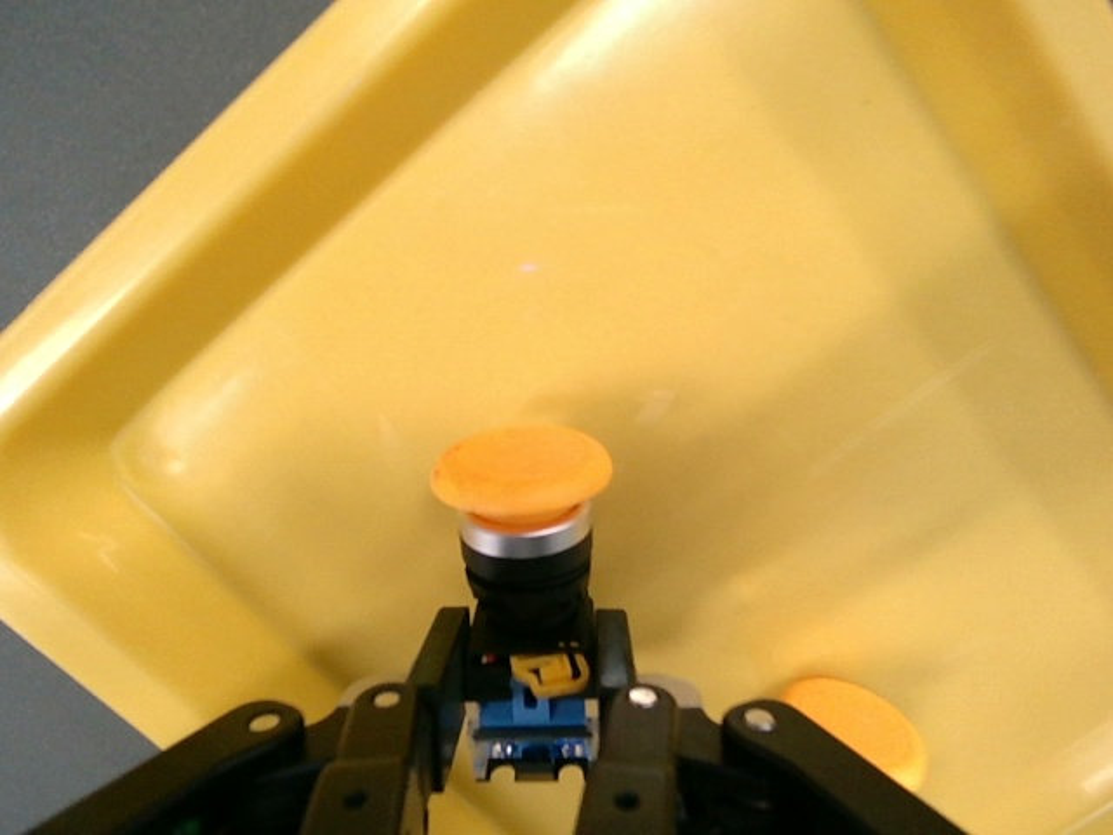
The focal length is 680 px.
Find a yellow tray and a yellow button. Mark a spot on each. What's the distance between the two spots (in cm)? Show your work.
Yellow tray: at (759, 242), depth: about 17.0 cm
Yellow button: at (515, 477), depth: about 13.2 cm
Difference across the image: about 8.1 cm
Depth difference = 17.0 - 13.2 = 3.8 cm
Straight-line distance = sqrt(difference across the image^2 + depth difference^2) = sqrt(8.1^2 + 3.8^2) = 8.9 cm
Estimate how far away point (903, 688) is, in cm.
20.0
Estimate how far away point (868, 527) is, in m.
0.188
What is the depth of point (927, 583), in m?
0.193
